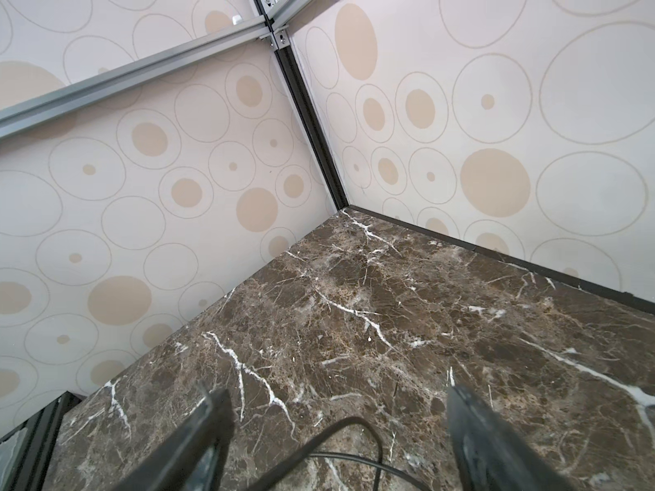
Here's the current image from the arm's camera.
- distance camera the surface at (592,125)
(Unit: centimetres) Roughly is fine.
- The surface at (592,125) sits about 27 centimetres away.
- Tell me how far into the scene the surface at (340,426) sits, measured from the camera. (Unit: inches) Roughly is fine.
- Roughly 12 inches.
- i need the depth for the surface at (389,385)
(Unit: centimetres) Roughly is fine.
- About 33 centimetres.
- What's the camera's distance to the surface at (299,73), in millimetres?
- 633 millimetres or so.
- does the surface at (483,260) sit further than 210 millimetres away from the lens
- yes
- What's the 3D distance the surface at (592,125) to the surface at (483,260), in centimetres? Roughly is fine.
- They're about 21 centimetres apart.
